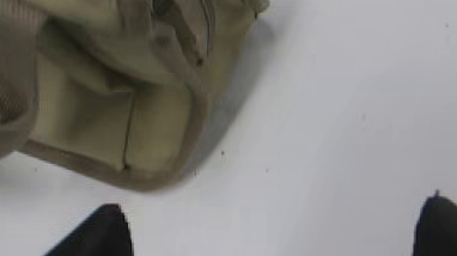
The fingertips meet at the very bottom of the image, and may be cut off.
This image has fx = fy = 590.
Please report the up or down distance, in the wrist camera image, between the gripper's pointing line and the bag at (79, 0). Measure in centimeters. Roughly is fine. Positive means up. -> 3
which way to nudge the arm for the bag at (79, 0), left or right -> left
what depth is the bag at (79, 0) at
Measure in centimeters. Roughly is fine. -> 21
